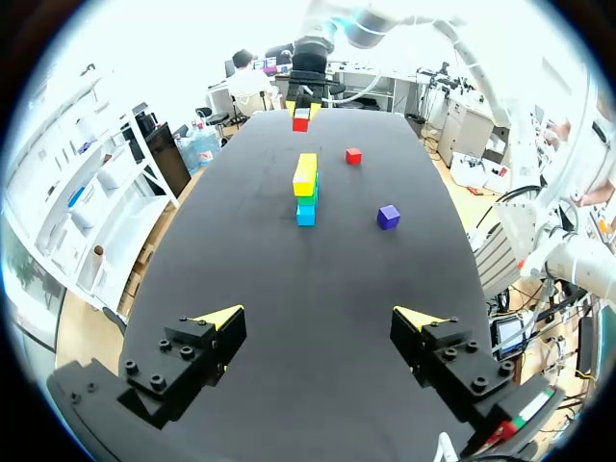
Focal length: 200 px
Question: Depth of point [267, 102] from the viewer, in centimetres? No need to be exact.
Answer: Looks like 183 centimetres.

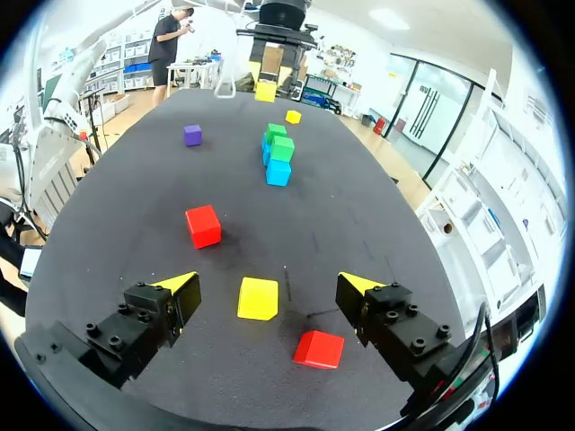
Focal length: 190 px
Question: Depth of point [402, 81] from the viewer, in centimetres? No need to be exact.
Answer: Looks like 283 centimetres.

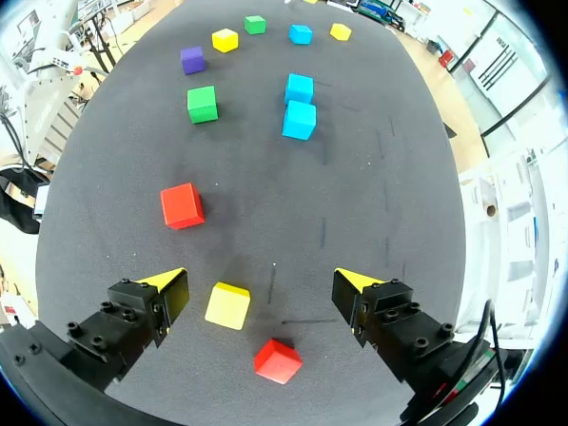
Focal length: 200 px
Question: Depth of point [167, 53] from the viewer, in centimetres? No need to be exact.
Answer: Looks like 22 centimetres.

